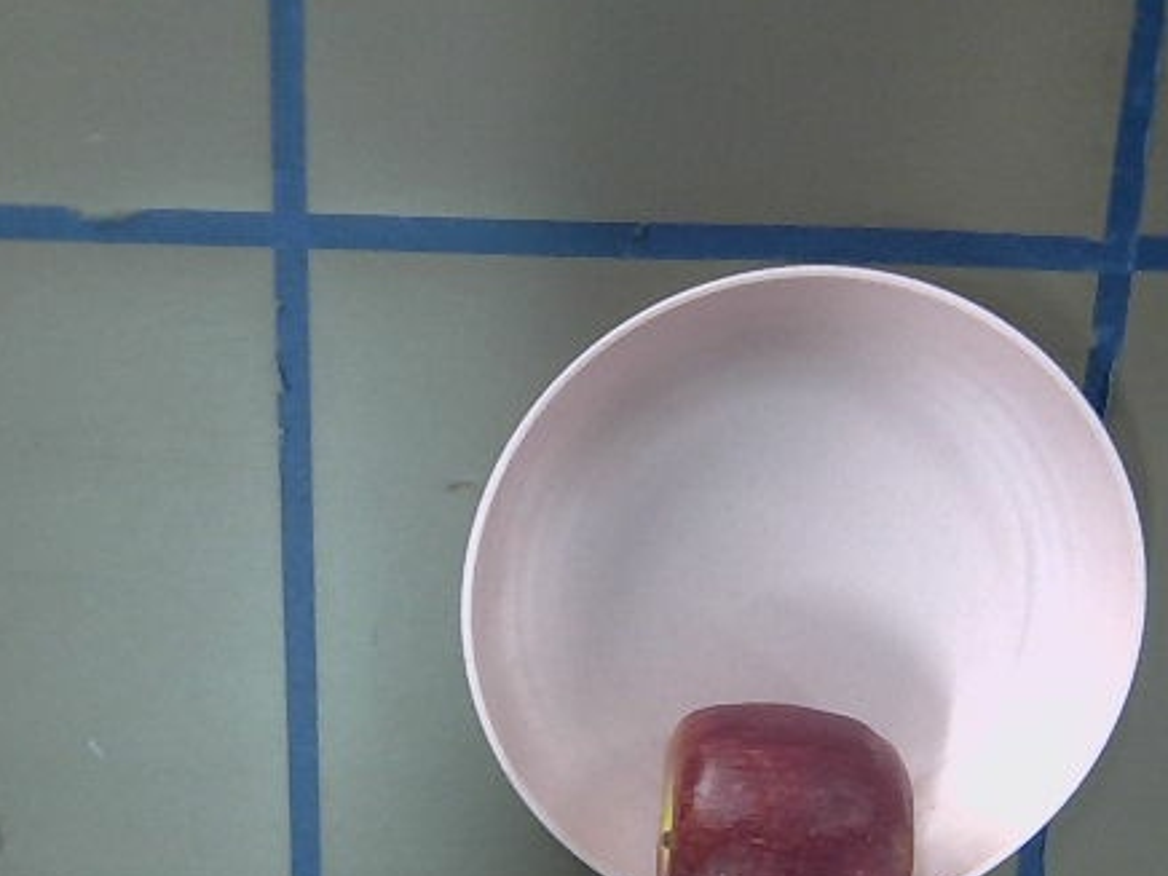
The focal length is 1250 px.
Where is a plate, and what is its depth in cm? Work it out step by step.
Position in the image: (826, 531)
Edge pixels: (464, 578), (1145, 592)
Apparent span = √((1145 − 464)² + (592 − 578)²) = 681 px
Real span ≈ 19.6 cm
Depth = focal length × real span ÷ apparent span = 1250 × 19.6 ÷ 681 = 36.0 cm
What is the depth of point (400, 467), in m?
0.380
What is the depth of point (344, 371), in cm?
37.2
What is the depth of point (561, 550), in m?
0.378
